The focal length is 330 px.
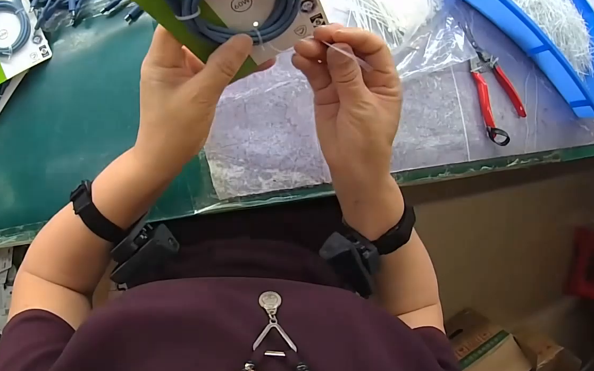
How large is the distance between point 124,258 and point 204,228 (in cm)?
14.0

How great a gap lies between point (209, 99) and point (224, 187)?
15.4 centimetres

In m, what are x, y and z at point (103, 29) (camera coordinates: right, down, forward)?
(-0.225, -0.203, 0.319)

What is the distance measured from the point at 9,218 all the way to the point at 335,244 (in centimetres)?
40.7

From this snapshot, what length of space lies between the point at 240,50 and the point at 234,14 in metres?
0.026

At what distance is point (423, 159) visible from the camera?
0.383 meters

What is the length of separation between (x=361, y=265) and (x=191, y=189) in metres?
0.196

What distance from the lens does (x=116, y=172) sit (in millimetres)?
226

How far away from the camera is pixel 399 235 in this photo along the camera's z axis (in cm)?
29.3

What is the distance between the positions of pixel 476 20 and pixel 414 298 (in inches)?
16.09

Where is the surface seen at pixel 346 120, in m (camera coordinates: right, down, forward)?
(0.037, -0.048, 0.236)

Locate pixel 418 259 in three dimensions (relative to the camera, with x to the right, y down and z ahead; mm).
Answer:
(134, 75, 329)

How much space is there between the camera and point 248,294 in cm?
25.3

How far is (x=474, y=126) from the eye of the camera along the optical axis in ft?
1.318

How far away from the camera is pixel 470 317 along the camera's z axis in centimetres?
123.7

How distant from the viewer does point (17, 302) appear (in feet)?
0.670

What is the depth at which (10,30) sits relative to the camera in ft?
0.830

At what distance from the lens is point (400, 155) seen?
1.247 ft
